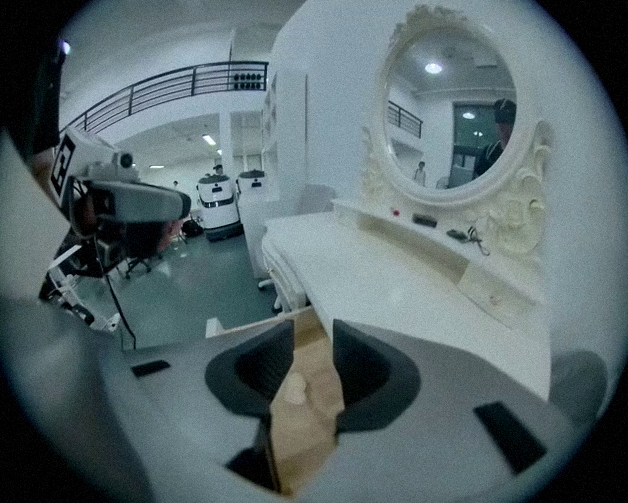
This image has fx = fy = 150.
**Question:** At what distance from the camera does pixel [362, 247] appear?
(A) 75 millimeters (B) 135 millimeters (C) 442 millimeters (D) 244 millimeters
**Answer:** (C) 442 millimeters

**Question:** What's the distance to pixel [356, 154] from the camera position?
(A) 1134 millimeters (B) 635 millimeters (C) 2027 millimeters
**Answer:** (B) 635 millimeters

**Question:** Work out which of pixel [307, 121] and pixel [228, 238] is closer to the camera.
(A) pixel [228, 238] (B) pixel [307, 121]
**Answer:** (B) pixel [307, 121]

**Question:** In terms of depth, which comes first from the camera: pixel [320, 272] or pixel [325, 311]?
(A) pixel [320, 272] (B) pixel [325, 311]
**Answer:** (B) pixel [325, 311]

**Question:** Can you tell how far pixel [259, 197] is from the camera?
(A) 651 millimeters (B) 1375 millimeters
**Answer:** (B) 1375 millimeters

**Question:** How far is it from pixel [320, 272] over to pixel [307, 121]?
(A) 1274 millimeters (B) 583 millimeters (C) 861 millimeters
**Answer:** (A) 1274 millimeters

